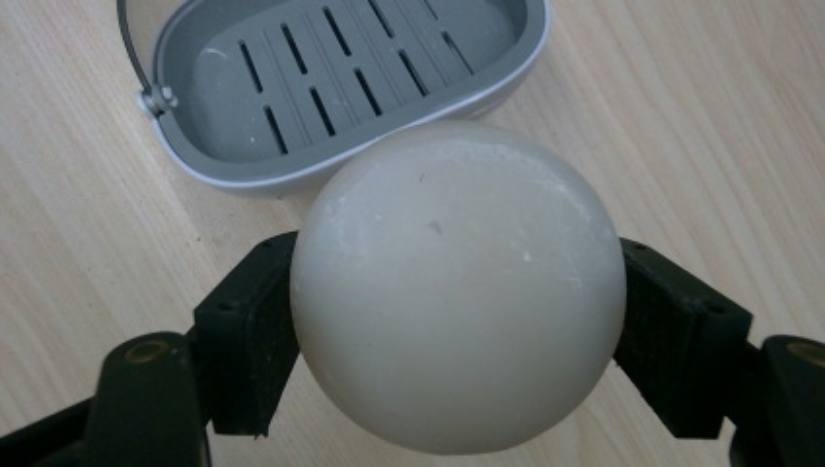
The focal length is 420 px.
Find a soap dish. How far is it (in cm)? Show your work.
Position in the image: (341, 80)
Edges: (174, 94), (495, 94)
Size in pixels = 495 - 174 = 321 px
Physical size ≈ 10.3 cm
Distance from the camera = focal length · physical size / size in pixels = 420 · 10.3 / 321 = 13.5 cm
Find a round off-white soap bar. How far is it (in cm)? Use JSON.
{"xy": [458, 287], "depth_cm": 7.3}
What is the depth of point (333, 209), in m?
0.077
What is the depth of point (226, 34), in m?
0.144
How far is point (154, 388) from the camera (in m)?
0.056
